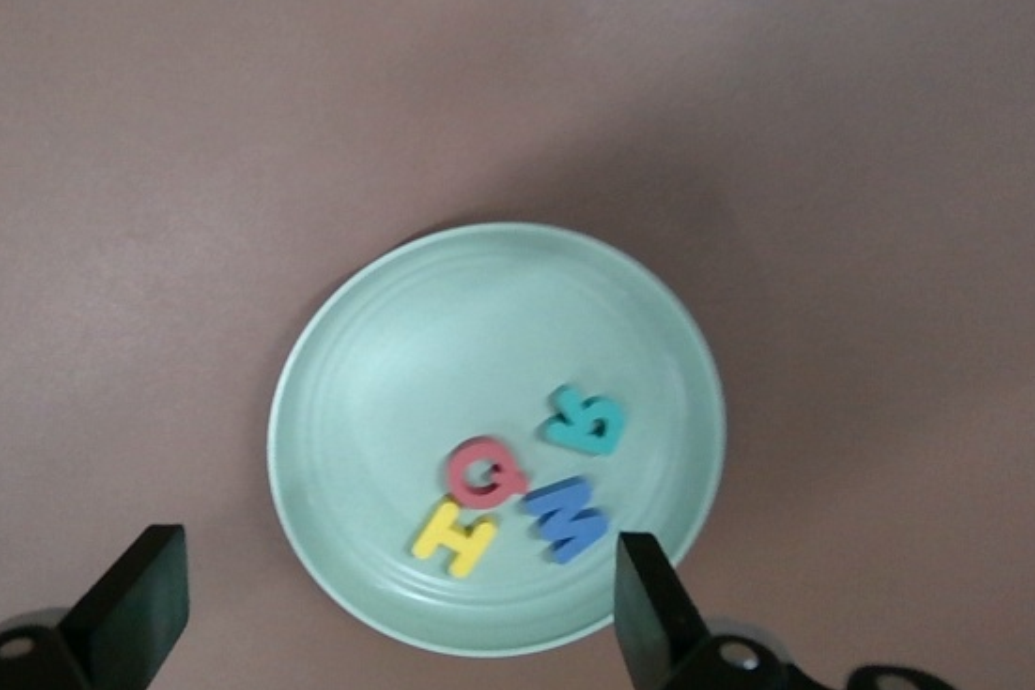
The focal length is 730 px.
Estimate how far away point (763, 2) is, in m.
0.32
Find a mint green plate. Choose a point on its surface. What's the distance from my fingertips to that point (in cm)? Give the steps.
Where the fingertips would meet: at (403, 567), depth ≈ 16.4 cm
Mint green plate: at (449, 341), depth ≈ 33.1 cm
Ahead = object depth − fingertip depth = 33.1 − 16.4 = 16.7 cm
Right of the fingertips ≈ 1.1 cm
Down from the fingertips ≈ -4.0 cm
Distance = √(ahead² + right² + down²) = √(16.7² + 1.1² + (-4.0)²) = 17.2 cm
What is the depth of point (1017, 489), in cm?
37.0
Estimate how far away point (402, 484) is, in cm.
34.0
